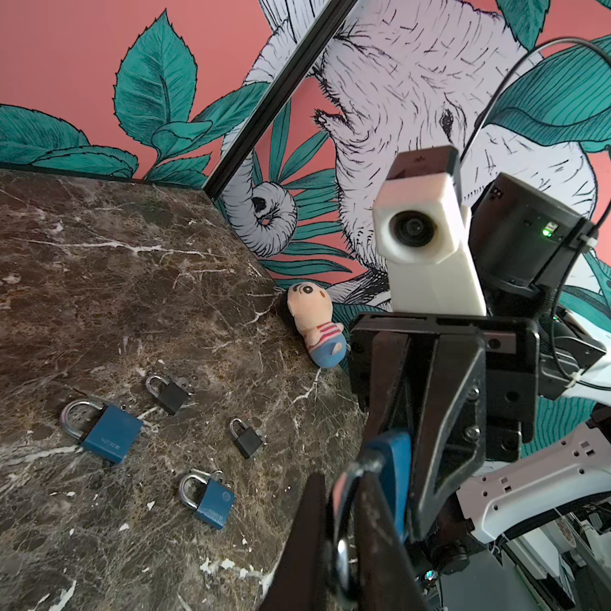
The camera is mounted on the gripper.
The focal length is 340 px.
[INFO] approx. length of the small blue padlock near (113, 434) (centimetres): 7.3
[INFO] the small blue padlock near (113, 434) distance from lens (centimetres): 34.5
